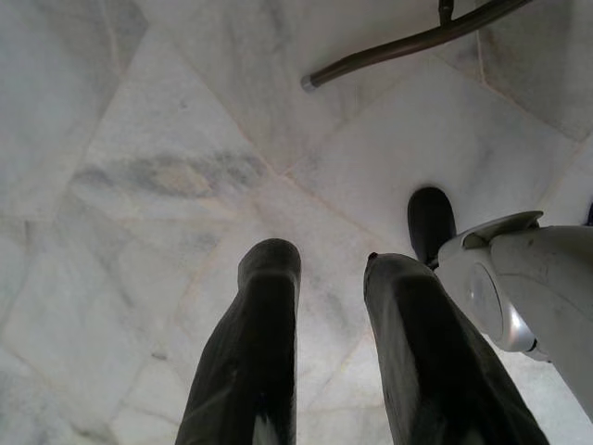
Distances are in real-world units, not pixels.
| the spot at pixel (x=246, y=47) to the spot at pixel (x=146, y=295) dist | 49.6 cm |
| measured depth of the dark curved bar at (x=408, y=44) | 49.0 cm |
| camera-to-pale tiled floor at (x=139, y=139) distance | 70.5 cm |
| the spot at pixel (x=146, y=295) camera range | 73.2 cm |
| dist the dark curved bar at (x=408, y=44) to the spot at pixel (x=217, y=120) | 34.6 cm |
